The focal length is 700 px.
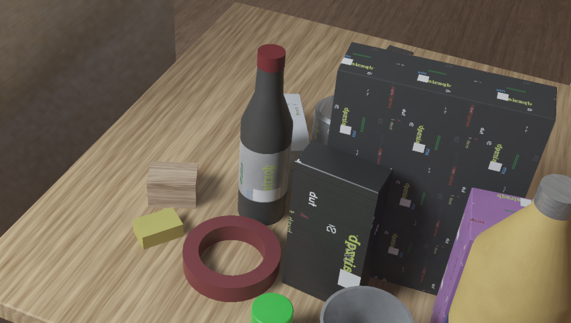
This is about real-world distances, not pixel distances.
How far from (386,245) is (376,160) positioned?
0.387 ft

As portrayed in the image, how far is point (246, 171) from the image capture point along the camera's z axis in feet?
2.695

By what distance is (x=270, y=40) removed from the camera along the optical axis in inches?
47.67

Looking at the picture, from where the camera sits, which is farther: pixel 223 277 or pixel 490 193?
pixel 223 277

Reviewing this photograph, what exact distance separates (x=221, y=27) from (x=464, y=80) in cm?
65.5

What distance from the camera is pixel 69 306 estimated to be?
2.478 feet

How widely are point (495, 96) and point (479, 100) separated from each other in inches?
0.75

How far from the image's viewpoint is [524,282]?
19.47 inches

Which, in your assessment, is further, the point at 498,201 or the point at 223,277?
the point at 223,277

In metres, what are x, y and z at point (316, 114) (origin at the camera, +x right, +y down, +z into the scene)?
(0.038, -0.057, 0.853)

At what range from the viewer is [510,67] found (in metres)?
2.465

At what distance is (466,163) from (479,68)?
554mm

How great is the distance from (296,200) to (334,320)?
12.4 cm

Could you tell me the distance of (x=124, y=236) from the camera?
33.00 inches

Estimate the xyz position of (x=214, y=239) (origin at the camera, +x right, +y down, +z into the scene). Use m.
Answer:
(-0.084, 0.093, 0.835)

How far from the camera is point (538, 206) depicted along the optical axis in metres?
0.484

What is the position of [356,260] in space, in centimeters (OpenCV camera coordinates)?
(7.3, 10.2, 72.1)

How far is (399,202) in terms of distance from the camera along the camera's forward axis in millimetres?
734

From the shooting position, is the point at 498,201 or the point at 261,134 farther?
the point at 261,134

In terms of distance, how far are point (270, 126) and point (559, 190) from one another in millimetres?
364

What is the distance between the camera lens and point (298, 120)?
3.028 feet
